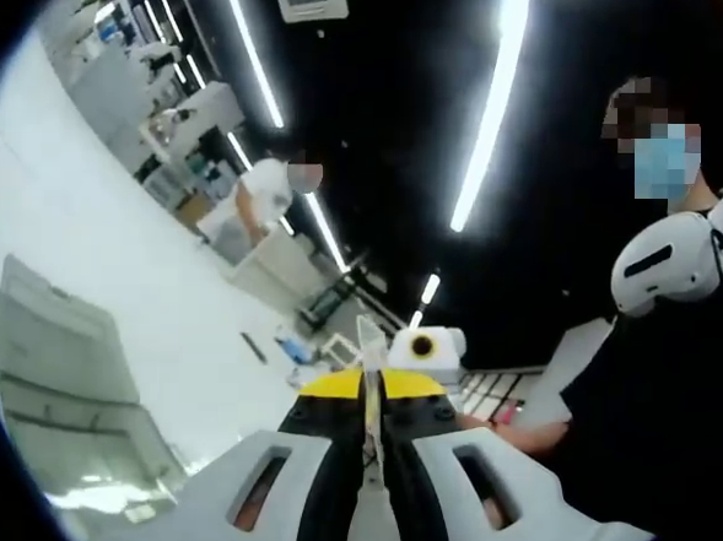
How much distance separates the camera from the surface at (476, 230) (feet)? Roughly is fine. Say it as you would aloud.
Ten feet.
What is the depth value of the surface at (284, 299) (feet)? Roughly is fine. Say it as you would aloud.
Five feet.
How far apart, point to point, are the surface at (284, 299) and the surface at (243, 356) (feet)? Roughly is fine. Say it as you would aloud.
Three feet.
Depth to the surface at (444, 38), please. [feet] Roughly is fine. Say it as you would aloud.
Four feet.
depth of the surface at (243, 356)
[feet] Roughly is fine. Say it as you would aloud.
Two feet.
How far is the surface at (414, 178) beyond the surface at (162, 163) as seen from the camera (feet)? Roughly is fine. Say it as you would aloud.
Three feet.
